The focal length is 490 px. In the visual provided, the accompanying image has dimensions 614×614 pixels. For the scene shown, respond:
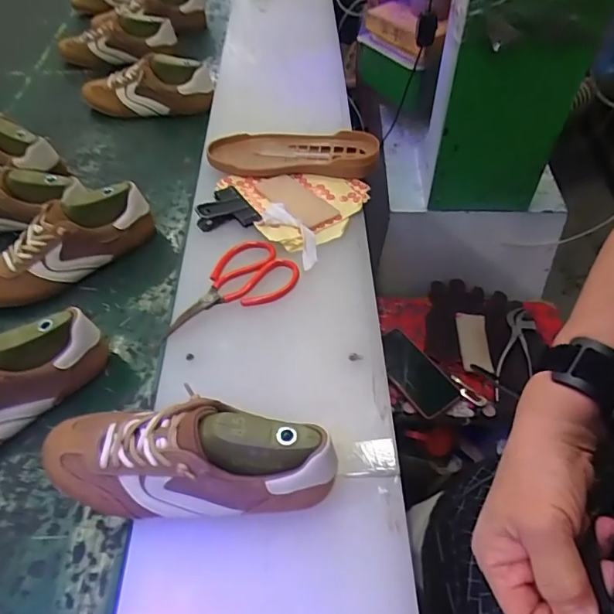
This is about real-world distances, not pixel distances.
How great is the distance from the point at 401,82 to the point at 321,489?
72.1 centimetres

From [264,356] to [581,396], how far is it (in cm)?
33.5

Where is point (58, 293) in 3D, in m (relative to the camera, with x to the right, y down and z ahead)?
(-0.351, -0.019, 0.692)

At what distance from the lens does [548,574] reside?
0.256m

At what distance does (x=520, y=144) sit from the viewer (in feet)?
2.425

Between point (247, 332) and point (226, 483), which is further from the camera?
point (247, 332)

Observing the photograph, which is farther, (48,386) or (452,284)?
(452,284)

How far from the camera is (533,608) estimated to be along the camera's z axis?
276 millimetres

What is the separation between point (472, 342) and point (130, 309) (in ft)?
1.857

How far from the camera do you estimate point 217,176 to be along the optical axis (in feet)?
2.555

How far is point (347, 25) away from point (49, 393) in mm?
1077

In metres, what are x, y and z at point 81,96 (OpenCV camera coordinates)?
(-0.480, -0.448, 1.043)

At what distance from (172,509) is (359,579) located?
0.553ft

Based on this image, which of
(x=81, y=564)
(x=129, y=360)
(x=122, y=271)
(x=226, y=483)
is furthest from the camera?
(x=122, y=271)

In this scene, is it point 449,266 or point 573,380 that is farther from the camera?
point 449,266

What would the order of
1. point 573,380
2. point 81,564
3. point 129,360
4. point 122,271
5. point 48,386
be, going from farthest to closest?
1. point 122,271
2. point 129,360
3. point 48,386
4. point 81,564
5. point 573,380

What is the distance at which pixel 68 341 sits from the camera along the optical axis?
0.561 metres

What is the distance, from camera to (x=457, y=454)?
918 mm

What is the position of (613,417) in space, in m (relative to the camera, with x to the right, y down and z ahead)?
(0.191, 0.069, 0.305)

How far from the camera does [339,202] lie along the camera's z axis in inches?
27.91

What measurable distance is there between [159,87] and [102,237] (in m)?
0.415

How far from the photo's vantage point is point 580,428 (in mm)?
297

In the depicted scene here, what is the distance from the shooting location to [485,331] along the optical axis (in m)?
0.871
